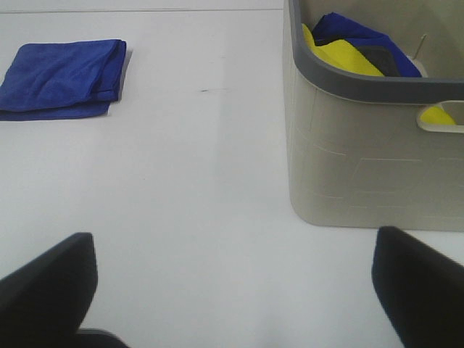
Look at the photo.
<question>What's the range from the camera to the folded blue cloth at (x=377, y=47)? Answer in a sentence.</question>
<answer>The distance from the camera to the folded blue cloth at (x=377, y=47) is 495 millimetres.</answer>
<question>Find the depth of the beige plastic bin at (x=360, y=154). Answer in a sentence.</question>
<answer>Measured from the camera, the beige plastic bin at (x=360, y=154) is 286 millimetres away.</answer>
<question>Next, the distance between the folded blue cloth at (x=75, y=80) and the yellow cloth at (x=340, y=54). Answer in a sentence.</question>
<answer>As the crow flies, the folded blue cloth at (x=75, y=80) to the yellow cloth at (x=340, y=54) is 373 millimetres.</answer>
